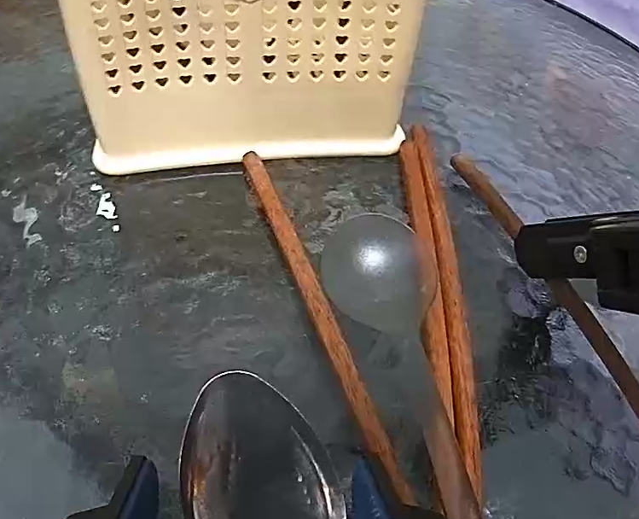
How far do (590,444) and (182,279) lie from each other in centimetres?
14.0

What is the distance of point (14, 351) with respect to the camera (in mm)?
142

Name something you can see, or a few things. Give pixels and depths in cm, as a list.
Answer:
- metal spoon (258, 483): 10.6 cm

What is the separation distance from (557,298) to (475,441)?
2.91 inches

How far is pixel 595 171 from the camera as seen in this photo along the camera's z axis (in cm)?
24.2

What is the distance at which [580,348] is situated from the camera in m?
0.161

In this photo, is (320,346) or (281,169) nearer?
(320,346)

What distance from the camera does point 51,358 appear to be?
0.141 m

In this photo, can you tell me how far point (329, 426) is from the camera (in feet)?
0.441

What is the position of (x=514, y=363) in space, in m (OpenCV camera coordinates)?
(0.062, 0.031, 0.155)

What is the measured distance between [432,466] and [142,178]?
15.3 cm

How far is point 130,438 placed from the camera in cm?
12.7

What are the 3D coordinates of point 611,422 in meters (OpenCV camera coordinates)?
(0.095, 0.048, 0.143)

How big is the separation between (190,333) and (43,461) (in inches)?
2.28

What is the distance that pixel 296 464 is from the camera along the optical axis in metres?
0.109

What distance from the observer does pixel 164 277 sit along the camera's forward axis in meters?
0.167

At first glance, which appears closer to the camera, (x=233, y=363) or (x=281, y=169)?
(x=233, y=363)

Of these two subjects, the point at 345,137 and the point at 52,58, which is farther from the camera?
the point at 52,58
